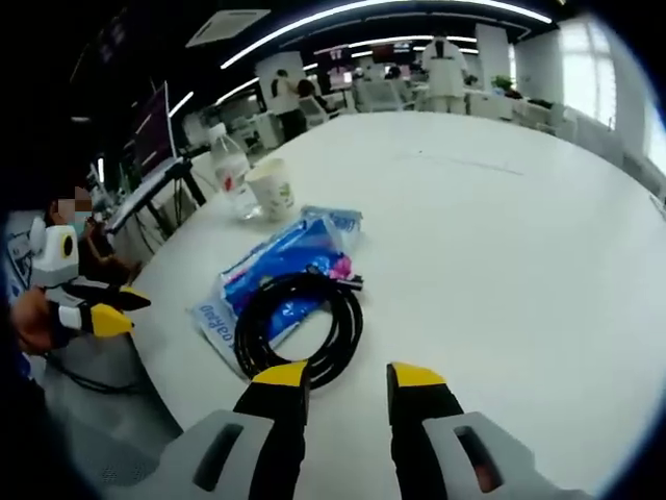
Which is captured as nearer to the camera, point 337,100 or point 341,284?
point 341,284

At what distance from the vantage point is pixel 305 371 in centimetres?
9.4

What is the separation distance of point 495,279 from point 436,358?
104 millimetres

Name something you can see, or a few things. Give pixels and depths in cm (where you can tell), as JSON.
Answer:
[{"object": "crinkly blue plastic packet", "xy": [272, 263], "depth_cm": 21.7}, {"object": "coiled black cable", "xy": [300, 323]}]

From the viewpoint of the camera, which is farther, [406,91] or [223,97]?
[223,97]

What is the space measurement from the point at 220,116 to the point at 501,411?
17.949ft

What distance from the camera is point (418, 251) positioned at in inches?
9.17

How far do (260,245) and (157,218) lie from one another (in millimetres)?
1586

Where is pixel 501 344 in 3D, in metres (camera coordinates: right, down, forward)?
(0.133, 0.071, 0.140)

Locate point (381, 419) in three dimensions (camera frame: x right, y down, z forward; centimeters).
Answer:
(2.8, 11.5, 12.8)

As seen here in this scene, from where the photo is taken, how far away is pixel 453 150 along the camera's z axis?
42.0 cm

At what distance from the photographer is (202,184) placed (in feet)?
5.260

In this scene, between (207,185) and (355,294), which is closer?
(355,294)

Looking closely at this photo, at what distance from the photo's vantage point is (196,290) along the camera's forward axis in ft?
0.888

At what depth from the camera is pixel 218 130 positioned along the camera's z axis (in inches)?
10.35

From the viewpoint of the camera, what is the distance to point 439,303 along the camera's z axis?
0.184 m

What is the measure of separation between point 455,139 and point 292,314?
1.917 feet

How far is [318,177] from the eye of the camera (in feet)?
1.396
